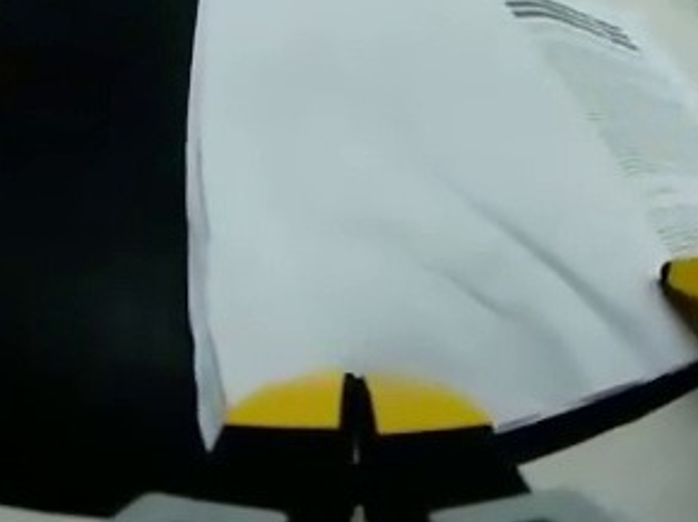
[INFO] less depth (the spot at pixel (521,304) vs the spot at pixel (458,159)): the spot at pixel (521,304)
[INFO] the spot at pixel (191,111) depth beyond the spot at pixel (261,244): 2.3 centimetres
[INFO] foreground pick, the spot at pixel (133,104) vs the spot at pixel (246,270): the spot at pixel (246,270)
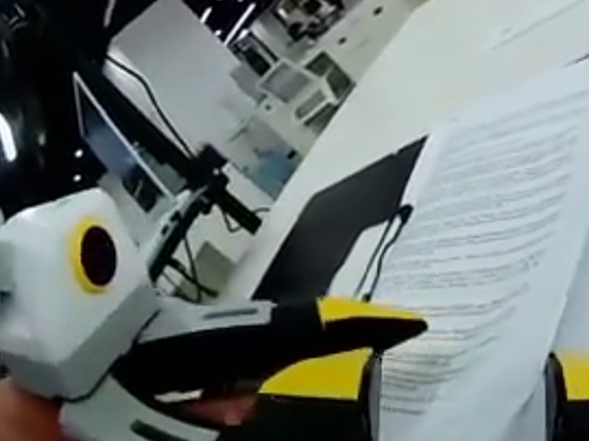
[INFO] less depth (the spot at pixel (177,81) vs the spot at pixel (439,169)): the spot at pixel (439,169)
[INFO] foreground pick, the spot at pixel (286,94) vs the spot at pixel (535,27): the spot at pixel (535,27)
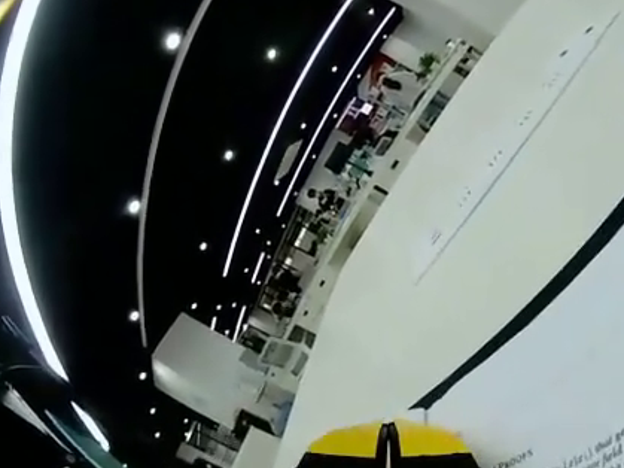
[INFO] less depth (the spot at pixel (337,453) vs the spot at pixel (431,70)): the spot at pixel (337,453)
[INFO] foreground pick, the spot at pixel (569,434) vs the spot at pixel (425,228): the spot at pixel (569,434)
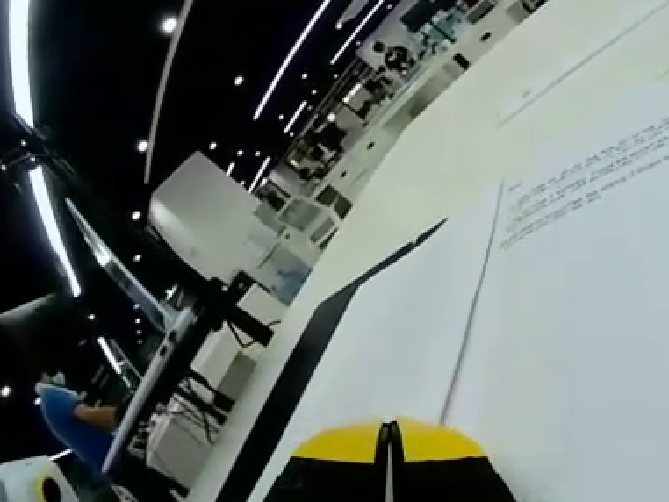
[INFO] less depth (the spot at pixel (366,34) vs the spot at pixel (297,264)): the spot at pixel (297,264)
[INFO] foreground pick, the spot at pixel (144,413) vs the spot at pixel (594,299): the spot at pixel (594,299)
